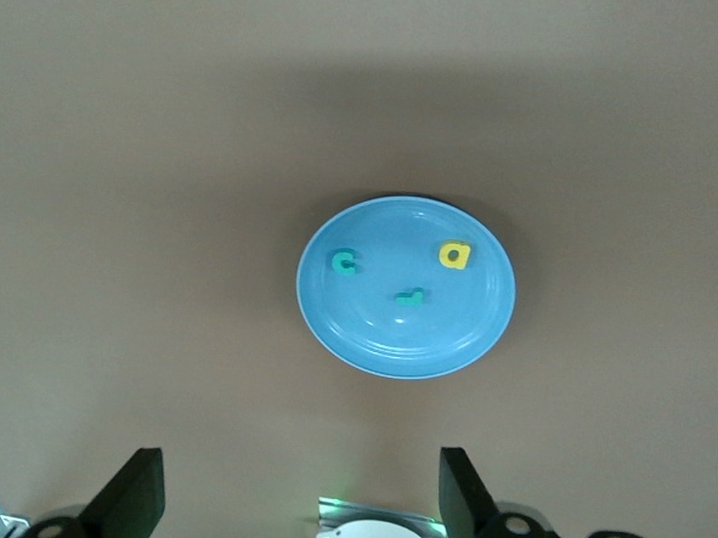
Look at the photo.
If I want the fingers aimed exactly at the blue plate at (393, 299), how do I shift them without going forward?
right 2.7in and up 0.7in
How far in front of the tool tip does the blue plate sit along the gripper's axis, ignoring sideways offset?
roughly 11.6in
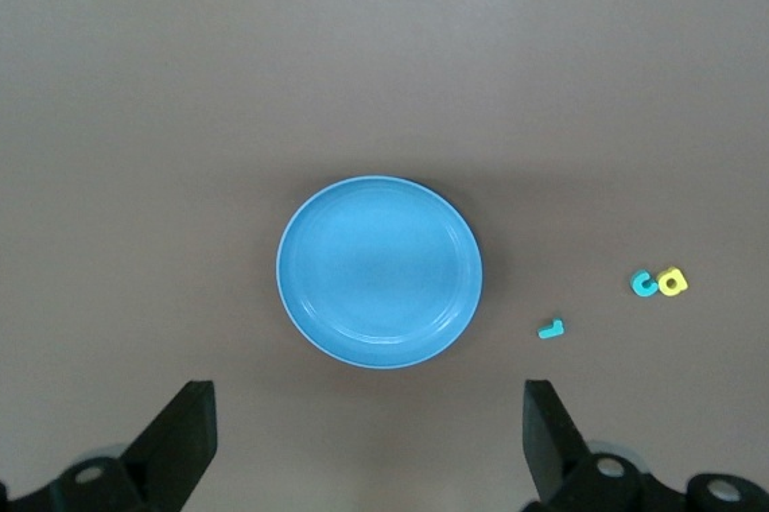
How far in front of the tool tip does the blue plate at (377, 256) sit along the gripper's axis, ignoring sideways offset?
roughly 13.8in
